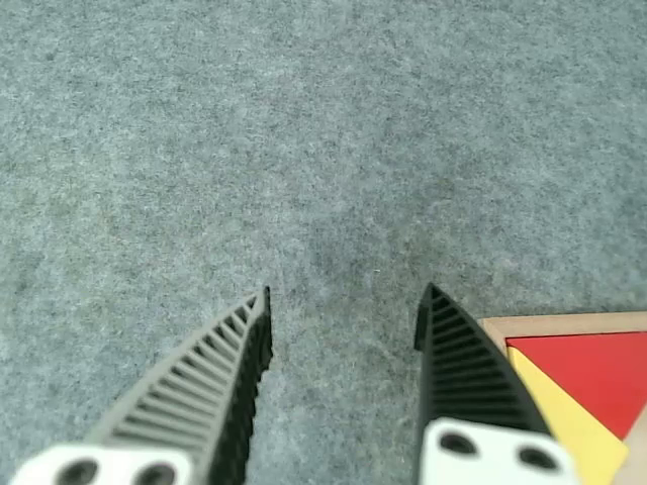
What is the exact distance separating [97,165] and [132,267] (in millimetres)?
45

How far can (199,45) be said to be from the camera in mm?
201

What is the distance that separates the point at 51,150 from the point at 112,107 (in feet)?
0.100

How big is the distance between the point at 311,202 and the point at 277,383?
0.081m

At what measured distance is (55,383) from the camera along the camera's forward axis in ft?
0.618

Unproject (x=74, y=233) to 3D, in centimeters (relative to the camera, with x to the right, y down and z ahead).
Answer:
(-10.2, -0.2, 19.5)

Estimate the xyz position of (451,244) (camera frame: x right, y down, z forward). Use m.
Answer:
(0.060, 0.002, 0.203)

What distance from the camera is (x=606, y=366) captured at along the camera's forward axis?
0.660ft

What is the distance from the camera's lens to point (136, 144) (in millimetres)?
194

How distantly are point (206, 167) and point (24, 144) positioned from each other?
7.4 cm

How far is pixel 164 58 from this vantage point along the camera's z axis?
0.199 m

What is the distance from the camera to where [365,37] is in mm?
208

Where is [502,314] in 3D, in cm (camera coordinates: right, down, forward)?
(8.3, 3.3, 20.3)

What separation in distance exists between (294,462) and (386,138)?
0.477ft

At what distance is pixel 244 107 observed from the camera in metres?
0.200

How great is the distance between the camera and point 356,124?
20.4cm

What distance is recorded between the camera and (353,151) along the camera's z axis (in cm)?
20.2

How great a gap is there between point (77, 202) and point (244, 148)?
74 mm
